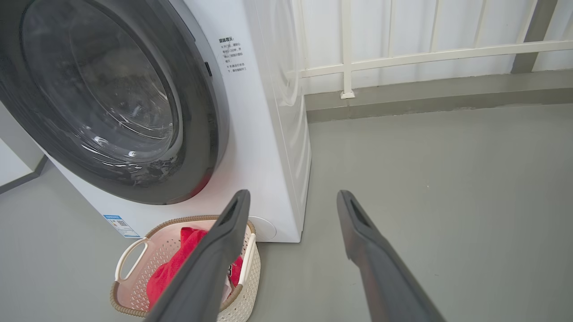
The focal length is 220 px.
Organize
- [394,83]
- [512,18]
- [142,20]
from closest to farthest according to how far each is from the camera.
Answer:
[142,20], [512,18], [394,83]

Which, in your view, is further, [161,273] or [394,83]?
[394,83]

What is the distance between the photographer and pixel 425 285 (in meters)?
0.469

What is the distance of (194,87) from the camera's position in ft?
1.042

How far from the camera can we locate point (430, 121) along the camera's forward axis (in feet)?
3.373

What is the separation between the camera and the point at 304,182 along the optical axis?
688 mm

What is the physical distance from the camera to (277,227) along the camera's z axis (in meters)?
0.564

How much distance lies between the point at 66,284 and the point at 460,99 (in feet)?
5.708

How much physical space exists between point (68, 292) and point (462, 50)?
1.834 metres

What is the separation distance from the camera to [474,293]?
436mm

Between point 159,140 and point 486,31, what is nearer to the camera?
point 159,140

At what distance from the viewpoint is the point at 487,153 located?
2.542ft

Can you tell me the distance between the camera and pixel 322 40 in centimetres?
113.7

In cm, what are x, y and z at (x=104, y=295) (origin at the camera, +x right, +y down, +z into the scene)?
(-52.0, 33.4, 60.4)

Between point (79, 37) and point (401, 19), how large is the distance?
1.225m

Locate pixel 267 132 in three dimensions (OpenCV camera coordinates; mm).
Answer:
(-35, -84, 393)

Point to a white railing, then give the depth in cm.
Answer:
(402, 54), 111.0 cm

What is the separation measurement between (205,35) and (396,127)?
0.979 metres
